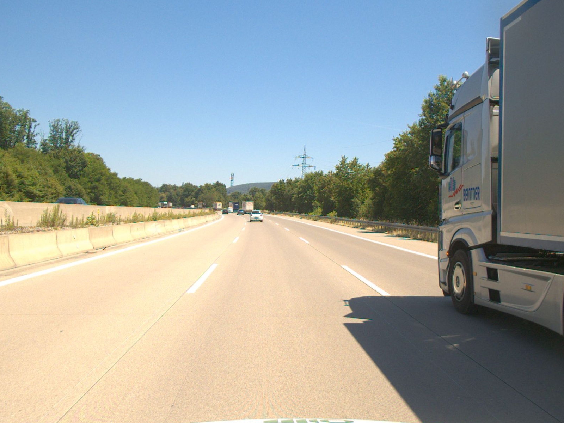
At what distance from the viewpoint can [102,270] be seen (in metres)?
14.9

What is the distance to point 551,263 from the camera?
6.84 meters

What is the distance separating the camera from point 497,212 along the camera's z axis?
7.84 meters

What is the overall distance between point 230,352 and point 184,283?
6185 millimetres

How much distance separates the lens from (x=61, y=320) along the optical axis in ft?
26.4

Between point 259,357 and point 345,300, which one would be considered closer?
point 259,357

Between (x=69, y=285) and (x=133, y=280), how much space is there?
4.86 ft

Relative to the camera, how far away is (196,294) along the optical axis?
10.7 m

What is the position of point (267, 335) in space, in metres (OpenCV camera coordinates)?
(-0.19, 1.47, 7.05)

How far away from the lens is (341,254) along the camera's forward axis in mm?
21095

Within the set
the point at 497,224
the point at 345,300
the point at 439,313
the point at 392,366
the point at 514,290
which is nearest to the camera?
the point at 392,366

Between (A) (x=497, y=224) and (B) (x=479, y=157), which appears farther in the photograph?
(B) (x=479, y=157)

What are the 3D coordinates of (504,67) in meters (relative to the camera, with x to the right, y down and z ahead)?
(2.97, -1.83, 7.59)

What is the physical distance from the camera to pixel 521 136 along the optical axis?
279 inches

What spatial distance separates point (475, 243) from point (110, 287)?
716cm

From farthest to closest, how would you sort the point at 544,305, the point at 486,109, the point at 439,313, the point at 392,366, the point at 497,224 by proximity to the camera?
the point at 439,313, the point at 486,109, the point at 497,224, the point at 544,305, the point at 392,366

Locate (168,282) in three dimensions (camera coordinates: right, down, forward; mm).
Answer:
(-2464, 1467, 12332)

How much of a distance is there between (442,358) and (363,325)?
190 centimetres

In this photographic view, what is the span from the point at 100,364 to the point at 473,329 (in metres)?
4.85

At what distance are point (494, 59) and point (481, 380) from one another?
4.60 metres

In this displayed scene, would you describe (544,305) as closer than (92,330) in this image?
Yes

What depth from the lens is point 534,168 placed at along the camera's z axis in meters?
6.63

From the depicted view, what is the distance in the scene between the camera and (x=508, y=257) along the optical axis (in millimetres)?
7346
